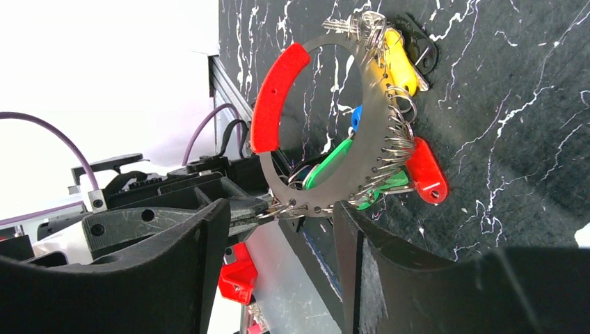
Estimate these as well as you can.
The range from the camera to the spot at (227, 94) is 599 mm.
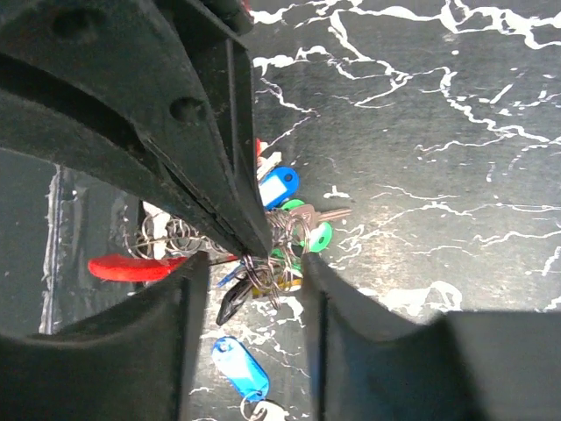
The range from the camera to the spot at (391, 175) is 258 mm.
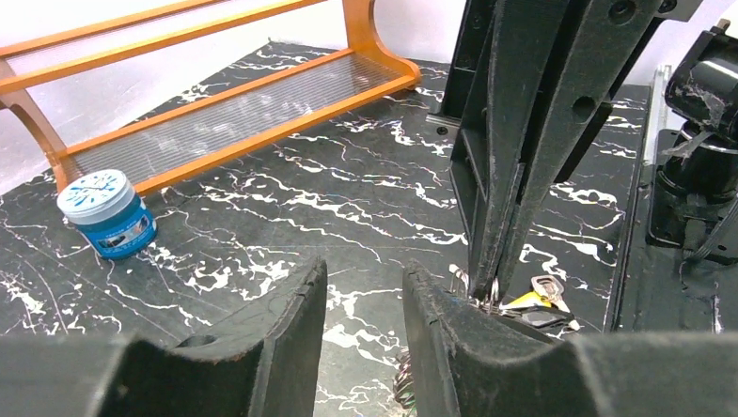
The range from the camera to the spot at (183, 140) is 567 mm.
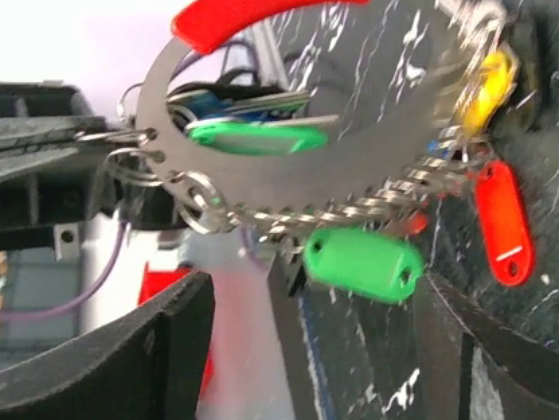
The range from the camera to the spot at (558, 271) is 189 mm.
